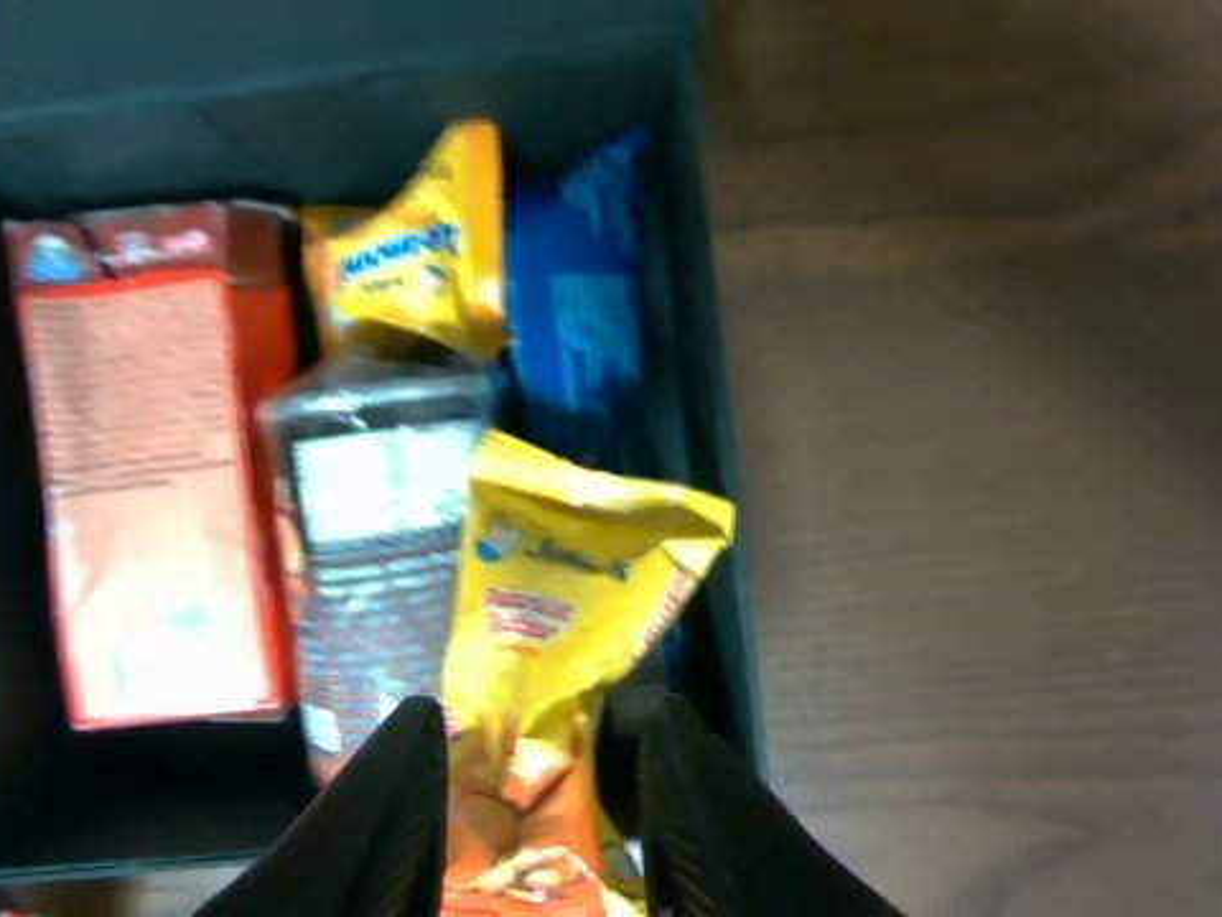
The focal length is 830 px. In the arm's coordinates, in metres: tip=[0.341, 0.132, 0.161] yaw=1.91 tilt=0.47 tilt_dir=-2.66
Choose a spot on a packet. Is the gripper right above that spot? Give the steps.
Packet: at (568, 599)
Going straight down, the gripper lands at: (564, 627)
Offset right in the image ~ 0.001 m
Offset up in the image ~ 0.005 m
Image right, in the arm's axes = (cos(yaw), sin(yaw)) = (cos(1.91), sin(1.91)) = (-0.333, 0.943)
Image up, in the arm's axes = (-sin(yaw), cos(yaw)) = (-0.943, -0.333)
Move = offset right * image right + offset up * image up = 0.001 * (-0.333, 0.943) + 0.005 * (-0.943, -0.333) = (-0.005, -0.001) m
New position = tip + move = (0.341, 0.132) + (-0.005, -0.001) = (0.336, 0.131) m
Length of the move = sqrt((-0.005)**2 + (-0.001)**2) = 0.005 m
Lined up (within 0.02 m)? 0.005 < 0.02, so yes
